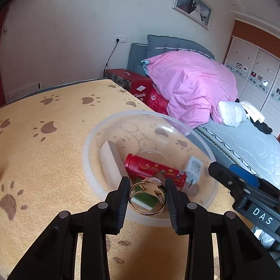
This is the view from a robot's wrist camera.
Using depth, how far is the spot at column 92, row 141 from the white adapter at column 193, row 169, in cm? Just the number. 16.8
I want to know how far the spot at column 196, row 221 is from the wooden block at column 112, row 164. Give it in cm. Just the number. 13.6
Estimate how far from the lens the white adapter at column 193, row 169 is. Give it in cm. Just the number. 20.2
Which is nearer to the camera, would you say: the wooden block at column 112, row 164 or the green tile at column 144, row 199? green tile
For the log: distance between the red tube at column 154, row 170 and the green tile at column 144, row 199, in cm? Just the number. 7.1
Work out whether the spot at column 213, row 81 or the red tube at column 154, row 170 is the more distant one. spot at column 213, row 81
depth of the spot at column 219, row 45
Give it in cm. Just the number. 215.7
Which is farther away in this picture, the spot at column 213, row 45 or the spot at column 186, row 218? spot at column 213, row 45
